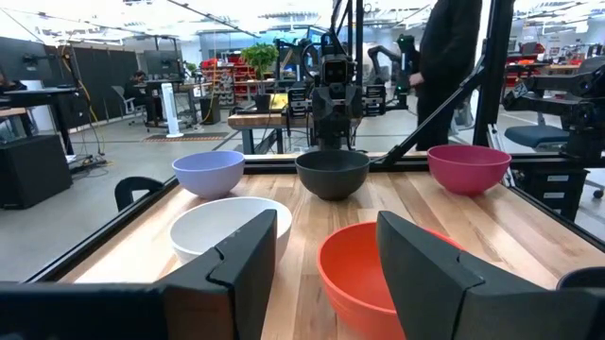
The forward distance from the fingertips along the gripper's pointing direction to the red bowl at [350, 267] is 202mm.
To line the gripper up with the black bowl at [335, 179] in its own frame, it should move 44mm to the right and 147mm down.
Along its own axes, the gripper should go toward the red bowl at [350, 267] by 42mm to the right and 171mm down.
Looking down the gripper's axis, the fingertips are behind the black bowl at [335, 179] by 423mm.
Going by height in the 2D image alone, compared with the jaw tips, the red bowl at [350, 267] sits lower.
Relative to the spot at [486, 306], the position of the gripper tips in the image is higher.
